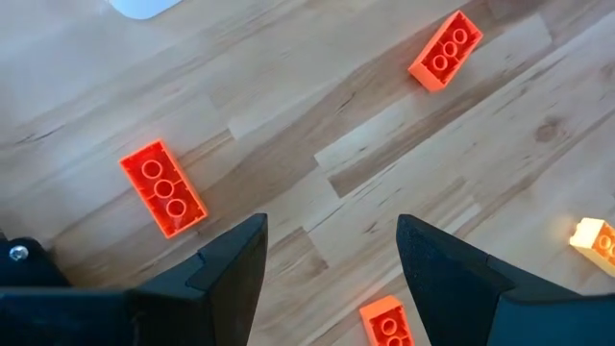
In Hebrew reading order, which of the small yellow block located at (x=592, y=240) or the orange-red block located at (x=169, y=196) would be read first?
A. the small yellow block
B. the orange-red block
A
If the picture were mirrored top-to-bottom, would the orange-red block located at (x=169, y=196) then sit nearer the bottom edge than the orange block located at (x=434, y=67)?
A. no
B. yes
A
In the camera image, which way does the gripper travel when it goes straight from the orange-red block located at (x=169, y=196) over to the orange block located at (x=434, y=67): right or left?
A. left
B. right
B
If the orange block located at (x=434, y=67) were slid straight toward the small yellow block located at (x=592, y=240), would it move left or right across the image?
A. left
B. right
B
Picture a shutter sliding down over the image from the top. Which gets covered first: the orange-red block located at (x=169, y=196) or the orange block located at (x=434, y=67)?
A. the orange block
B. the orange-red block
A
